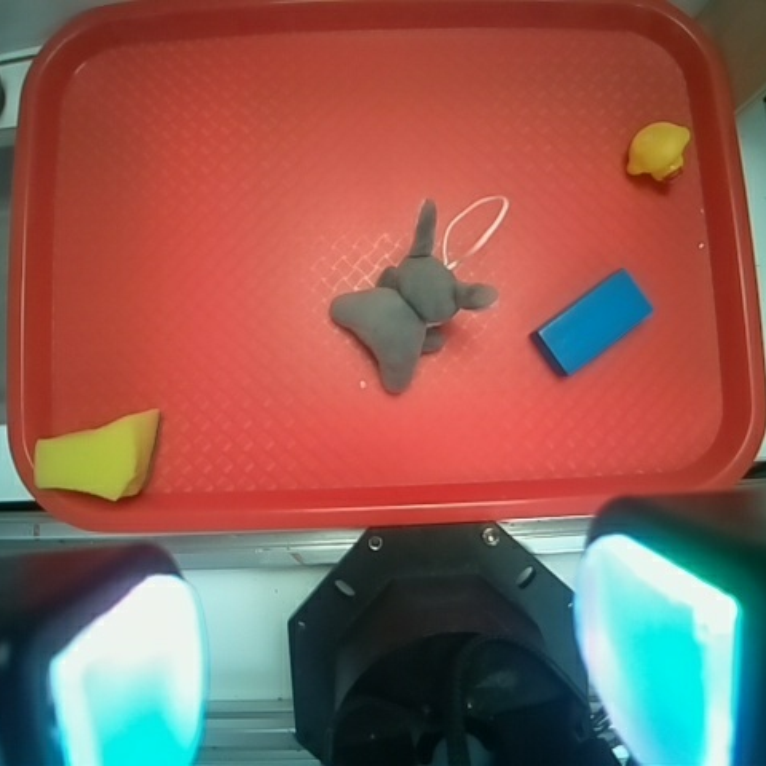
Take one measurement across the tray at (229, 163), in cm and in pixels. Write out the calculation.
Physical size ~ 41.1 cm
Edge pixels: (11, 265), (752, 265)
Size in the image = 752 - 11 = 741 px
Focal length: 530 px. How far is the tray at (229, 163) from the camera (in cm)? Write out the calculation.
Depth = focal length * physical size / size in the image = 530 * 41.1 / 741 = 29.4 cm
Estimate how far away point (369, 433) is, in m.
0.285
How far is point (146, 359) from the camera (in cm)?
28.5
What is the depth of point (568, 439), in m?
0.288
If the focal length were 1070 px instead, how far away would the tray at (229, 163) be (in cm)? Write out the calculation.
Depth = focal length * physical size / size in the image = 1070 * 41.1 / 741 = 59.3 cm
